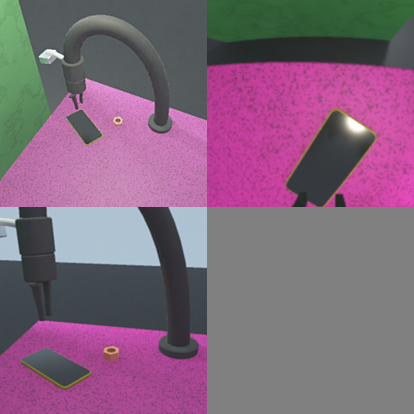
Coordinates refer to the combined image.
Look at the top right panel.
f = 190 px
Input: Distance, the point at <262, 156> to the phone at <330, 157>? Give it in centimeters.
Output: 11.5 centimeters.
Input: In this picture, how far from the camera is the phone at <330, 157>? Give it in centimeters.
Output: 26.5 centimeters.
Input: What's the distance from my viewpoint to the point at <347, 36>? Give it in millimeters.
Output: 1077 millimeters.
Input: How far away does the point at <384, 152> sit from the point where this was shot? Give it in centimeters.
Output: 25.5 centimeters.
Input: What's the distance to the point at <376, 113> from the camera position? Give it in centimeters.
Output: 25.2 centimeters.
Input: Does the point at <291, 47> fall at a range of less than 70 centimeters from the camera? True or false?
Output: False.
